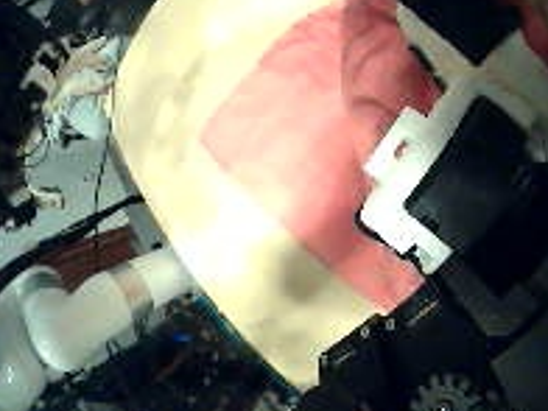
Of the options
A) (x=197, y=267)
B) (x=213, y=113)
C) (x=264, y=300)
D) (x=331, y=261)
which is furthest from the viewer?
(x=197, y=267)

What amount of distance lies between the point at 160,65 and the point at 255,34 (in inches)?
7.64

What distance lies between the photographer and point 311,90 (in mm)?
169

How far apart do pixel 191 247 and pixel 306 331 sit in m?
0.216

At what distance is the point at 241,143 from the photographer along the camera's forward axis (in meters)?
0.216

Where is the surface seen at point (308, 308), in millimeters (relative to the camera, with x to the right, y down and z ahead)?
(42, 132, 251)

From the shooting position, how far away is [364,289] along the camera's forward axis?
0.633 feet

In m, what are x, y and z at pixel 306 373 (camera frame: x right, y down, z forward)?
(0.044, 0.272, 0.283)

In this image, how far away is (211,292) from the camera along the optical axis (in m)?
0.337

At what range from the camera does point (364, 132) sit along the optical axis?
0.508 ft

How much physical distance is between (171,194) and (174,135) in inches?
3.64

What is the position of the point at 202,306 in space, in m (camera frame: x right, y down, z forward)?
(-0.163, 0.224, 0.441)

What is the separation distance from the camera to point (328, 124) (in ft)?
0.552

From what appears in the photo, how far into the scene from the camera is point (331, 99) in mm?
162

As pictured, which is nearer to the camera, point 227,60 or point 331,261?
point 331,261

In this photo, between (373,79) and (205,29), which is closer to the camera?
(373,79)

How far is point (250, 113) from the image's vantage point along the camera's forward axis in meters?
0.205

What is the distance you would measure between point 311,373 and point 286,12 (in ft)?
1.619

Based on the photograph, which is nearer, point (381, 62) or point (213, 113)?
point (381, 62)

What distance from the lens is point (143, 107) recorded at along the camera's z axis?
33.1cm

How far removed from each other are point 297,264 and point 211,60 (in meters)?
0.285

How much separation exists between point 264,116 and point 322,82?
0.065 metres

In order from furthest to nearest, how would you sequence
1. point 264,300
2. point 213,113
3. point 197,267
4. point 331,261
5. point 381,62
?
point 197,267 > point 264,300 > point 213,113 > point 331,261 > point 381,62
